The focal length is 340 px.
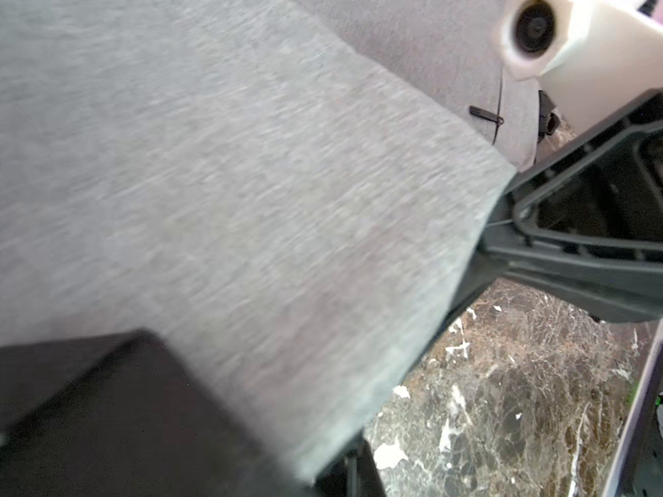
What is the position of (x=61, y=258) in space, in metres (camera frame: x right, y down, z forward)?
(-0.061, 0.002, 0.080)

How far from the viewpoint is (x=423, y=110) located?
10.7 cm

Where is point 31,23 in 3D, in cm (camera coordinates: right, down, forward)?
(-9.0, -6.4, 11.0)

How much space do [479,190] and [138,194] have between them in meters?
0.090

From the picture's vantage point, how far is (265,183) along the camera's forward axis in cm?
9.2

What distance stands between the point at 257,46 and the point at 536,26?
11.9cm

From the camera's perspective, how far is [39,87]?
10.1cm

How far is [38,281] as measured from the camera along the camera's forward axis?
3.03 inches

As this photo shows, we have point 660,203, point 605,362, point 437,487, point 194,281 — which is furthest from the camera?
point 605,362

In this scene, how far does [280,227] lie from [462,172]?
0.173ft

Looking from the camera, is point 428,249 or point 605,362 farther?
point 605,362

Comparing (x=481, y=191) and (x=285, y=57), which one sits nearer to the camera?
(x=481, y=191)

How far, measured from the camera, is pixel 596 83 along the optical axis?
0.140 metres

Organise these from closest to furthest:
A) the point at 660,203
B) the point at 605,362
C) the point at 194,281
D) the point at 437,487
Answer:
the point at 194,281 < the point at 660,203 < the point at 437,487 < the point at 605,362

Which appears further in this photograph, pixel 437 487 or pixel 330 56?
pixel 437 487

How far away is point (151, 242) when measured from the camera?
0.083 m

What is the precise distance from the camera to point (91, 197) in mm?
87

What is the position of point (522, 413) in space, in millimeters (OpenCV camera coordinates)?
(150, 122, 254)

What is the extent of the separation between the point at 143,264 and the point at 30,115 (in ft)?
0.181

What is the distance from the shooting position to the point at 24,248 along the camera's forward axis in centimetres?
8.0

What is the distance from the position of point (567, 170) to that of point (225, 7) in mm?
128

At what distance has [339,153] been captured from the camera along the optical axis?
97mm

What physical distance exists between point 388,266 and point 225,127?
62 mm
